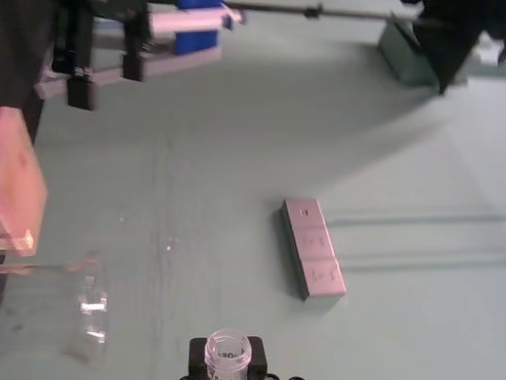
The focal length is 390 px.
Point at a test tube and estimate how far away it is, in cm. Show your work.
Pixel: (228, 348)
Edge pixels: (208, 378), (246, 378)
Size in the image = 246 - 208 = 38 px
Actual size ≈ 1.4 cm
Depth = focal length × actual size / size in the image = 390 × 1.4 / 38 = 14.4 cm
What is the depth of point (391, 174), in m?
1.09
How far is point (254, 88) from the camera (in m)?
1.24
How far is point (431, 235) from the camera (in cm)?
98.1
